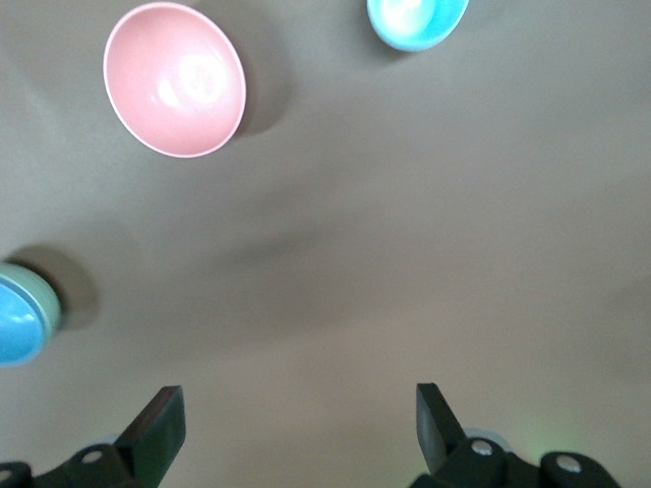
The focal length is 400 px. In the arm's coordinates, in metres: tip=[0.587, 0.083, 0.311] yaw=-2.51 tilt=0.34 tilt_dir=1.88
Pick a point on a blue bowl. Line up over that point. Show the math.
Blue bowl: pixel (408, 24)
Going straight down, the gripper lands at: (345, 180)
Gap right in the image: about 0.059 m
Gap up in the image: about 0.155 m
Image right, in the arm's axes = (cos(yaw), sin(yaw)) = (cos(-2.51), sin(-2.51)) = (-0.807, -0.590)
Image up, in the arm's axes = (-sin(yaw), cos(yaw)) = (0.590, -0.807)
Move = gap right * image right + gap up * image up = 0.059 * (-0.807, -0.590) + 0.155 * (0.590, -0.807) = (0.044, -0.160) m
New position = tip + move = (0.587, 0.083) + (0.044, -0.160) = (0.631, -0.077) m
Distance to move = sqrt(0.044^2 + (-0.160)^2) = 0.166 m
Lined up already (within 0.02 m)? 0.166 >= 0.02, so no
